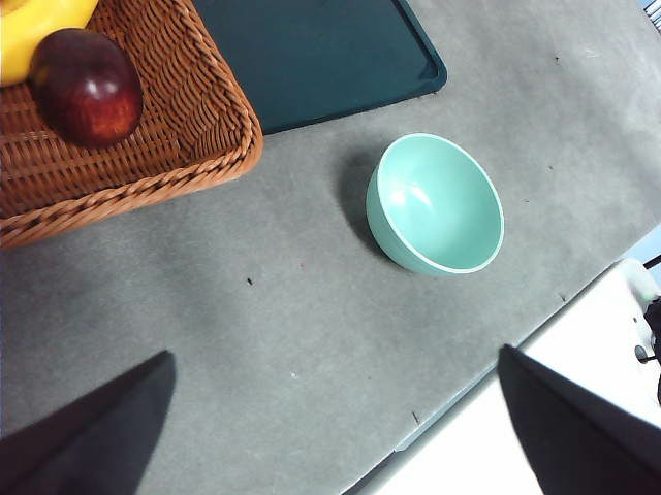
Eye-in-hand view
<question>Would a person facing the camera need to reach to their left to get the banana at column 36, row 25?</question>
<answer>No</answer>
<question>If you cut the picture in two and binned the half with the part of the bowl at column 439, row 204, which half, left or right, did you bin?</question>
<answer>Right</answer>
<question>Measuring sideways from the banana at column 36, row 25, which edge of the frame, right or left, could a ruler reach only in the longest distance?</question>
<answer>Right</answer>
